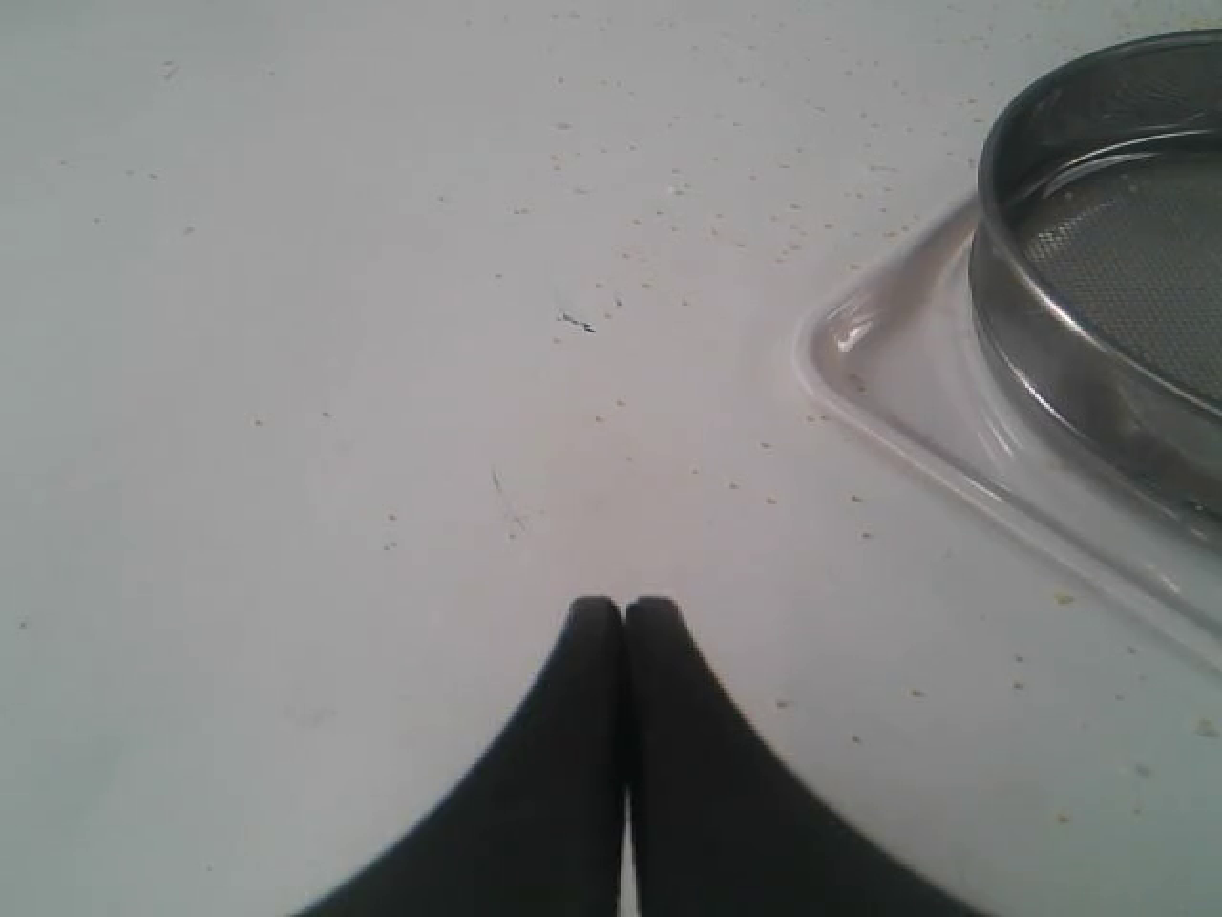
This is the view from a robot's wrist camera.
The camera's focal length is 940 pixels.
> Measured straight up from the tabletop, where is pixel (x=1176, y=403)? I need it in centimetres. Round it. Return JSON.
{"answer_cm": 3}
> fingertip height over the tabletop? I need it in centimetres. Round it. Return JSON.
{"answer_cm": 10}
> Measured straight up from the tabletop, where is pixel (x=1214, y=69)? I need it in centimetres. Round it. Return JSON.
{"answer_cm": 4}
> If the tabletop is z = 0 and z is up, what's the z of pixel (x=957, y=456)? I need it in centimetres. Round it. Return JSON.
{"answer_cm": 0}
